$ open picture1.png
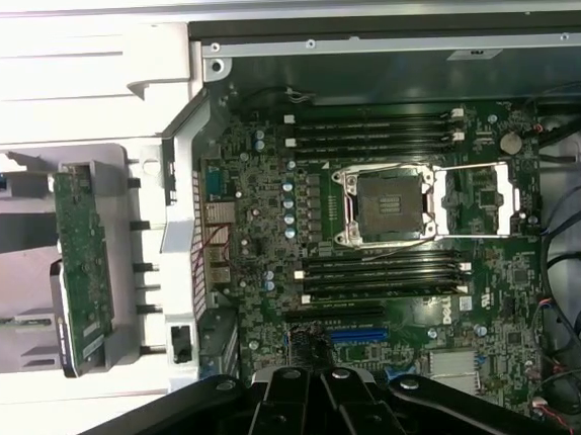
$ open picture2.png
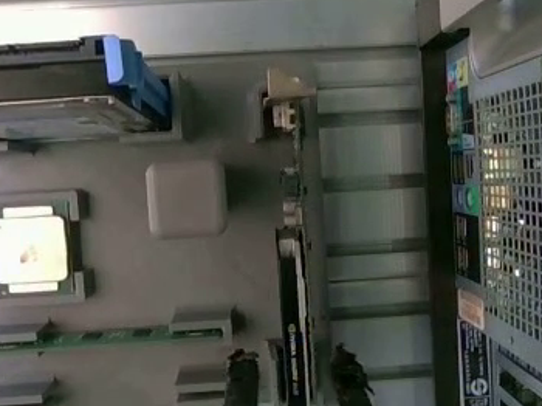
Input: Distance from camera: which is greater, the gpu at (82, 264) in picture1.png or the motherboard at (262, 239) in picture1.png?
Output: motherboard
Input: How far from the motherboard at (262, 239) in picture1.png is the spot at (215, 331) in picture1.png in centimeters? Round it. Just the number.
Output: 9
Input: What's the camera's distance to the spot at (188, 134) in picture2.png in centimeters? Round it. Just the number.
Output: 35
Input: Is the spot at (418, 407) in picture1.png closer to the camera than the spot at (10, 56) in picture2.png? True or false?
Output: True.
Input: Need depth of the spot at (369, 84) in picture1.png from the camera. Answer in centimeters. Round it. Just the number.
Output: 31
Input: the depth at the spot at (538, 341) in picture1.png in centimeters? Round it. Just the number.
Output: 37
